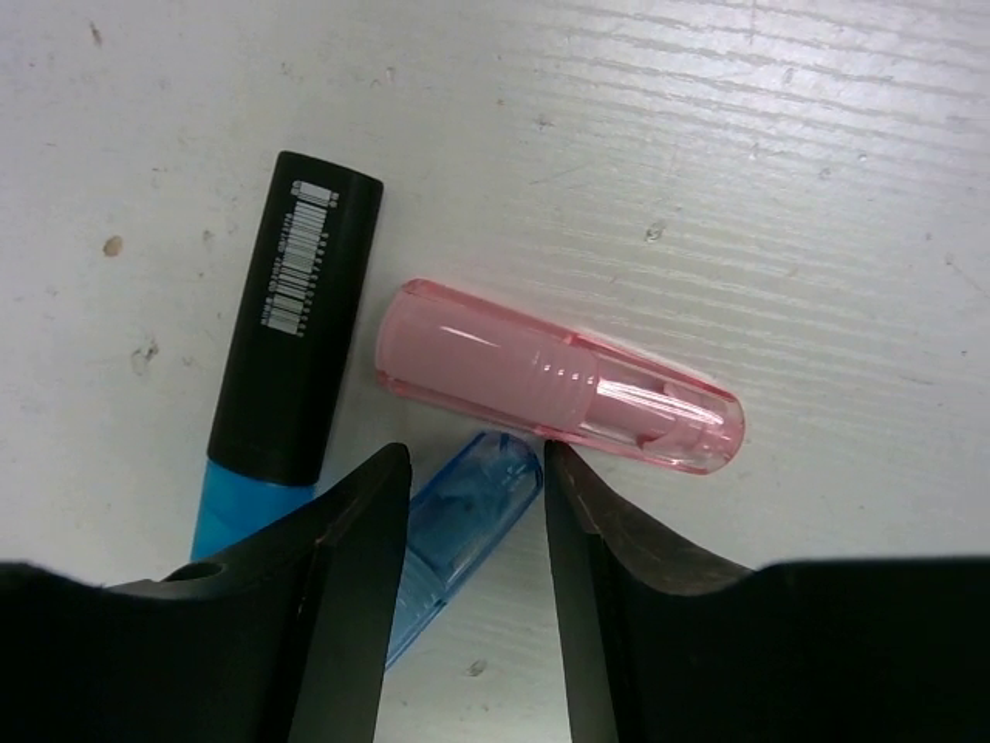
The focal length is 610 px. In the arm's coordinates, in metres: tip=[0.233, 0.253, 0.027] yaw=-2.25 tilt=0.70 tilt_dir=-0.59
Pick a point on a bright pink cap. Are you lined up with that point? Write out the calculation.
Bright pink cap: at (458, 352)
Where the gripper would land if lowered vertically: (476, 455)
Offset right in the image ≈ -0.002 m
Offset up in the image ≈ 0.027 m
Image right, in the arm's axes = (cos(yaw), sin(yaw)) = (cos(-2.25), sin(-2.25)) = (-0.628, -0.778)
Image up, in the arm's axes = (-sin(yaw), cos(yaw)) = (0.778, -0.628)
Move = offset right × image right + offset up × image up = -0.002 × (-0.628, -0.778) + 0.027 × (0.778, -0.628) = (0.022, -0.015) m
Target = tip + move = (0.233, 0.253) + (0.022, -0.015) = (0.255, 0.238) m
Distance to move = √(0.022² + (-0.015)²) = 0.027 m
Lined up (within 0.02 m)? 0.027 ≥ 0.02, so no
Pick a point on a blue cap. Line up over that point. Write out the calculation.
Blue cap: at (472, 502)
Where the gripper would land if lowered vertically: (476, 455)
Offset right in the image ≈ -0.001 m
Offset up in the image ≈ -0.010 m
Image right, in the arm's axes = (cos(yaw), sin(yaw)) = (cos(-2.25), sin(-2.25)) = (-0.628, -0.778)
Image up, in the arm's axes = (-sin(yaw), cos(yaw)) = (0.778, -0.628)
Move = offset right × image right + offset up × image up = -0.001 × (-0.628, -0.778) + (-0.010) × (0.778, -0.628) = (-0.007, 0.007) m
Target = tip + move = (0.233, 0.253) + (-0.007, 0.007) = (0.226, 0.260) m
Distance to move = √((-0.007)² + 0.007²) = 0.010 m
Lined up before moving (within 0.02 m)? 0.010 < 0.02, so yes
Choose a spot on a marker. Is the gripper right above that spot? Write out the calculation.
Marker: at (297, 313)
Where the gripper would land if lowered vertically: (476, 455)
Offset right in the image ≈ -0.037 m
Offset up in the image ≈ 0.035 m
Image right, in the arm's axes = (cos(yaw), sin(yaw)) = (cos(-2.25), sin(-2.25)) = (-0.628, -0.778)
Image up, in the arm's axes = (-sin(yaw), cos(yaw)) = (0.778, -0.628)
Move = offset right × image right + offset up × image up = -0.037 × (-0.628, -0.778) + 0.035 × (0.778, -0.628) = (0.050, 0.007) m
Target = tip + move = (0.233, 0.253) + (0.050, 0.007) = (0.283, 0.260) m
Distance to move = √(0.050² + 0.007²) = 0.050 m
Lined up (within 0.02 m)? 0.050 ≥ 0.02, so no
